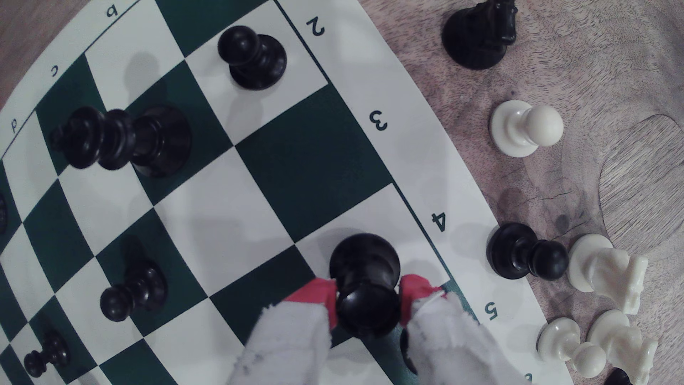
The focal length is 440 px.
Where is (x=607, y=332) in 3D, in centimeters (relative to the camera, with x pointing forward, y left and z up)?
(13.6, -9.6, -5.1)

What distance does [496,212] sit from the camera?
140 mm

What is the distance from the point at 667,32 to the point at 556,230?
0.367ft

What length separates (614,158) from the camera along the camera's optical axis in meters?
0.138

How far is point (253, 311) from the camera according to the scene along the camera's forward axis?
143mm

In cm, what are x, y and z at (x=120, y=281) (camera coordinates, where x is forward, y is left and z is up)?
(14.2, 9.1, -3.1)

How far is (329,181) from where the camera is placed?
13.8cm

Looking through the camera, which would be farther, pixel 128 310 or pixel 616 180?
pixel 616 180

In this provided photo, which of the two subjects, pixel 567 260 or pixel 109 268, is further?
pixel 109 268

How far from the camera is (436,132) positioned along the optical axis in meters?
0.136

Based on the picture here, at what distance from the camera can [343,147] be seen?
13.7 centimetres

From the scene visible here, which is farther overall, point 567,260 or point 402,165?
point 402,165

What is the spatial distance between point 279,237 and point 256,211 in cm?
1.1

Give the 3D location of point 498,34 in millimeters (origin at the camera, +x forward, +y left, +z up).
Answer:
(101, -36, 43)

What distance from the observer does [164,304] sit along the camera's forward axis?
143 mm

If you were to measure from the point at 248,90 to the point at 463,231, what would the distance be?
84mm

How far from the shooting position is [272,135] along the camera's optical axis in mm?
137

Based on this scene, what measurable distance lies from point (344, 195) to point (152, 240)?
0.071 meters

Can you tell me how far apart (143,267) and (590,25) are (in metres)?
0.188

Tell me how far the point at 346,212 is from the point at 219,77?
0.062m

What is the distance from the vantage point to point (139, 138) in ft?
0.368
